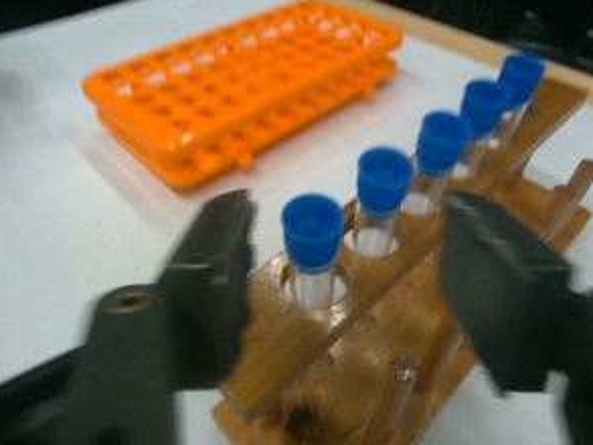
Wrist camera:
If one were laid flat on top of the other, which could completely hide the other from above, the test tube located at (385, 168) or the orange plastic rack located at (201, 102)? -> the orange plastic rack
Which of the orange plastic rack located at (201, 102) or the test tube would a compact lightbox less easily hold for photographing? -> the orange plastic rack
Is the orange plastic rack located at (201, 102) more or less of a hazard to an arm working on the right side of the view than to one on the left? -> less
